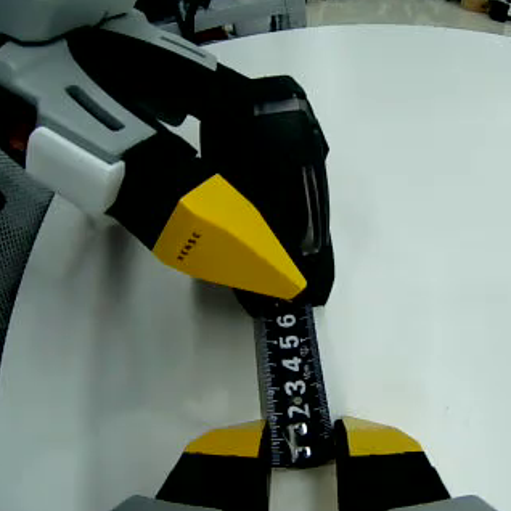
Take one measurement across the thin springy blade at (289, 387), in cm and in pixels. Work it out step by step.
Real size ≈ 2.2 cm
Endpoints: (264, 391), (323, 383)
Size in pixels = √((323 - 264)² + (391 - 383)²) = 60 px
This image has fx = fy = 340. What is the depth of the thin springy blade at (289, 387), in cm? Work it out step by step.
Depth = focal length · real size / size in pixels = 340 · 2.2 / 60 = 12.5 cm
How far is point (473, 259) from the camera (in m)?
0.162
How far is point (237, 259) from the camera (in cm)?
10.6
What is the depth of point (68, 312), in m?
0.165
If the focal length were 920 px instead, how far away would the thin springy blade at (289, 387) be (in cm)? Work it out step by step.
Depth = focal length · real size / size in pixels = 920 · 2.2 / 60 = 33.7 cm
